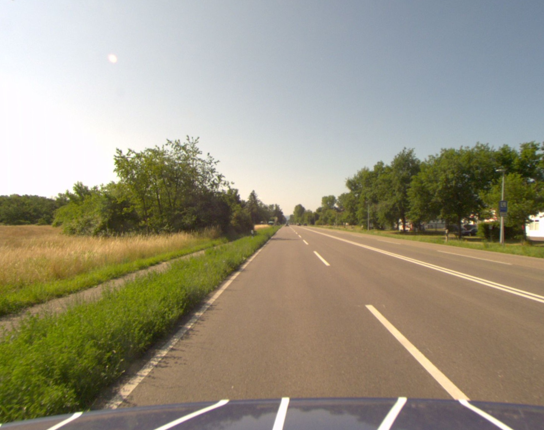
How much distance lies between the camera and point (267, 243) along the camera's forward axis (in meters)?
26.3

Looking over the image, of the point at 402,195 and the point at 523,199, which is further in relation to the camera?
the point at 402,195

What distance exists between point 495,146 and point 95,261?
43238 millimetres

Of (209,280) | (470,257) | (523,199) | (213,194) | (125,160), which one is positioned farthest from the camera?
(213,194)

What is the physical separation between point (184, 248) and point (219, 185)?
15301mm

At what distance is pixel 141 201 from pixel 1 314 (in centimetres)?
3184

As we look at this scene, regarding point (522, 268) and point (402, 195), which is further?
point (402, 195)

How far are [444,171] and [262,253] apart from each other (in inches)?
1065

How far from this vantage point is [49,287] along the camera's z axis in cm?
932

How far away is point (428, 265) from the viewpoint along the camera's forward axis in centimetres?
1210

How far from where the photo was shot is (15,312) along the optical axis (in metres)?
6.81

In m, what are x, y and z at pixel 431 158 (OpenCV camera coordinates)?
(19.13, -6.72, 40.81)

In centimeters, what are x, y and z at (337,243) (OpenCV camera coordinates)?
(462, 205, 2412)

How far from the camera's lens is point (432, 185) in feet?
126

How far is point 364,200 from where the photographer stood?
7396cm

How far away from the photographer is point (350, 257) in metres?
15.1

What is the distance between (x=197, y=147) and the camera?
1427 inches

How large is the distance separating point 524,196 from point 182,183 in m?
31.7

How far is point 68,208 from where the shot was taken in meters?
78.6

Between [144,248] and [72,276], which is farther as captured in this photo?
[144,248]

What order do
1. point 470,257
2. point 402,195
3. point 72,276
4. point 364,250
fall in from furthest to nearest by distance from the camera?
point 402,195, point 364,250, point 470,257, point 72,276

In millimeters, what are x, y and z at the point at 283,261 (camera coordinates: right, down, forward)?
(535, 1982, 14816)

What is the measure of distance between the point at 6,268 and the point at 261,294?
6.15 meters
